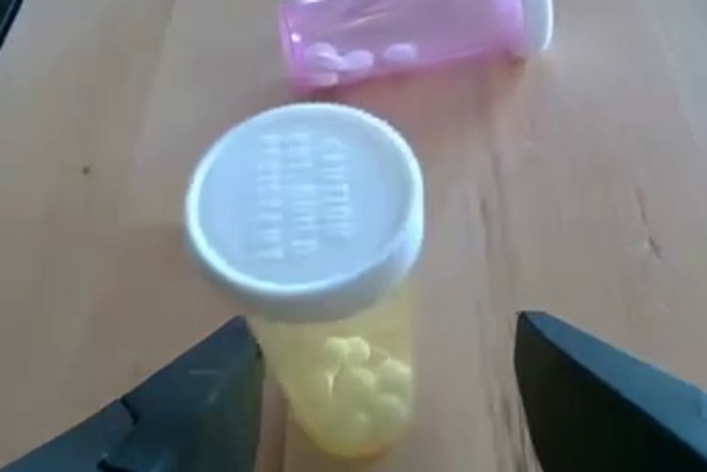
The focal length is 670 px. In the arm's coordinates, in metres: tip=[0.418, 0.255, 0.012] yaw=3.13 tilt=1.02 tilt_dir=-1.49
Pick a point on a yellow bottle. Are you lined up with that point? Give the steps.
Yellow bottle: at (309, 299)
Spot straight below the gripper: (402, 337)
Error right in the picture ≈ -0.008 m
Error up in the picture ≈ -0.016 m, after correcting for the viewing angle (in raw pixels, the point is above the landing spot)
Picture right, in the arm's axes = (cos(yaw), sin(yaw)) = (cos(3.13), sin(3.13)) = (-1.000, 0.012)
Picture up, in the arm's axes = (-sin(yaw), cos(yaw)) = (-0.012, -1.000)
Move = error right * picture right + error up * picture up = -0.008 * (-1.000, 0.012) + (-0.016) * (-0.012, -1.000) = (0.008, 0.016) m
Target = tip + move = (0.418, 0.255) + (0.008, 0.016) = (0.426, 0.271) m
Distance to move = sqrt(0.008^2 + 0.016^2) = 0.018 m
Lined up (within 0.02 m)? 0.018 < 0.02, so yes
